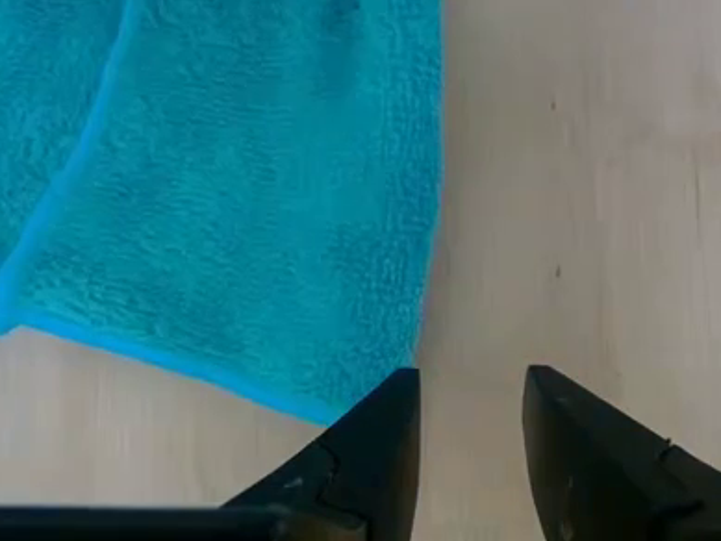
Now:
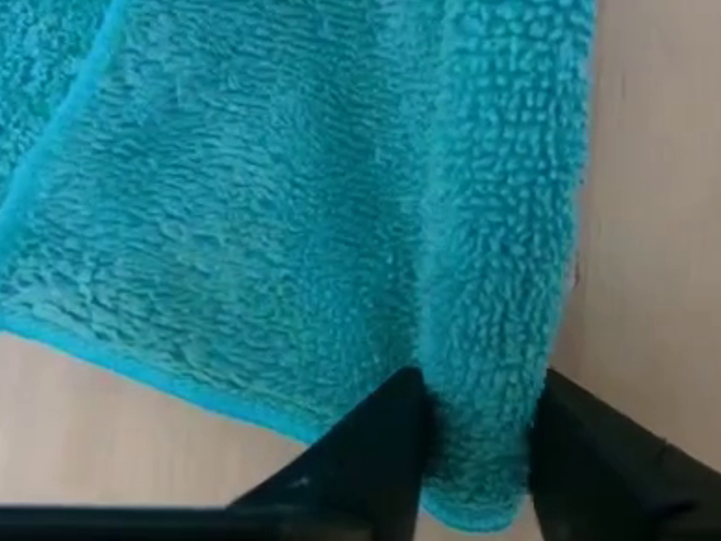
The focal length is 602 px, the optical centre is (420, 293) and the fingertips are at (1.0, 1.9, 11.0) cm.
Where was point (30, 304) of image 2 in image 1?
[43, 302]
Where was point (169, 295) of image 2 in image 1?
[145, 289]
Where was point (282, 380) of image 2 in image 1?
[224, 343]
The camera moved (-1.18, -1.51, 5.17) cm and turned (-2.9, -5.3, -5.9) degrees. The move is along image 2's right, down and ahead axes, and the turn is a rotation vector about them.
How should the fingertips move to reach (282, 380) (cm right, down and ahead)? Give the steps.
In image 1: (224, 343)
Lens distortion: small
With the camera's turn undone = (224, 343) rotated by (2.9, 5.3, 5.9) degrees = (282, 295)
Parallax in y = 295 − 380 = -85 px
Pixels from centre = 295 − 293 = 2 px
Depth = (focal length × move down − pixels from centre × move ahead) ÷ parallax = (602 × (-1.51) − 2 × 5.17) ÷ (-85) = (-909.02 − 10.34) ÷ (-85) = -919.36 ÷ (-85) = 10.8 cm
Right of the camera = (x − centre x) × depth ÷ focal length = (282 − 420) × 10.8 ÷ 602 = -2.5 cm
Down from the camera = (y − centre y) × depth ÷ focal length = (380 − 293) × 10.8 ÷ 602 = 1.6 cm
From the fingertips = (right, down, depth) − fingertips = (-2.5, 1.6, 10.8) − (1.0, 1.9, 11.0) = (-3.5, -0.3, -0.2) cm
Between the fingers? maybe
